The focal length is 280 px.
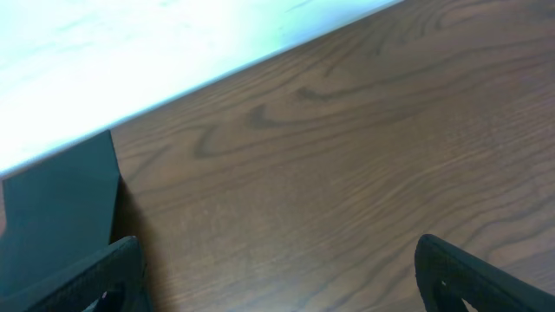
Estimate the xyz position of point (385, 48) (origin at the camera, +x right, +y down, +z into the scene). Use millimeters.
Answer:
(152, -146, 384)

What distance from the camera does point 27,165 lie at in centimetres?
45.4

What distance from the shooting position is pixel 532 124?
1.076 ft

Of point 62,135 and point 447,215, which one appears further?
point 62,135

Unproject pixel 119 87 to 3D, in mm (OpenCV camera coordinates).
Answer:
(-216, -93, 389)

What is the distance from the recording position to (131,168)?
1.359 ft

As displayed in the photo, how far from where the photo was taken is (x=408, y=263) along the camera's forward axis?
0.319m

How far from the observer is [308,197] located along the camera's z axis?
1.171 ft

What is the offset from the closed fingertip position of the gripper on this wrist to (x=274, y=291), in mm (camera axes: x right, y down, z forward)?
(0, 131, 244)

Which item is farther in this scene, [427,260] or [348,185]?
[348,185]

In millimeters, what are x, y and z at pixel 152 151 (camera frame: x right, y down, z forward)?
(-181, -5, 415)

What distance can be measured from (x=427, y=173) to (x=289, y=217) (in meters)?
0.176

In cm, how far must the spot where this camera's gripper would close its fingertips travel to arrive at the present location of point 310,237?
26.3

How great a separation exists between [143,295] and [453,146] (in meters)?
0.433

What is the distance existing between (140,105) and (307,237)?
316mm

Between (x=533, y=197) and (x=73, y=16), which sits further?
(x=533, y=197)

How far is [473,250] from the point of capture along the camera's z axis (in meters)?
0.309

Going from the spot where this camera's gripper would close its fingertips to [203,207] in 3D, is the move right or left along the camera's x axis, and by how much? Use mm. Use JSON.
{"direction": "left", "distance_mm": 96}

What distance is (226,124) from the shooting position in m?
0.402

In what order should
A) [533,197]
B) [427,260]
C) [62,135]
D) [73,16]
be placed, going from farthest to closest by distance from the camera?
[62,135], [533,197], [73,16], [427,260]

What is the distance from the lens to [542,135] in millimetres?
323

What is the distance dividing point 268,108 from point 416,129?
0.639 ft

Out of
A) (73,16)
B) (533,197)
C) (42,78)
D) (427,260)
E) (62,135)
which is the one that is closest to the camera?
(427,260)

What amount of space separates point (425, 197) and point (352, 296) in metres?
0.144

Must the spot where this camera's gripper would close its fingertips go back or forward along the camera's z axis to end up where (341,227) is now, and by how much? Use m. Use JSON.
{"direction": "forward", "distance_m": 0.247}

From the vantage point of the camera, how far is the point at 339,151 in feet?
1.191

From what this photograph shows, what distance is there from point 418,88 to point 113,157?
44.3 cm
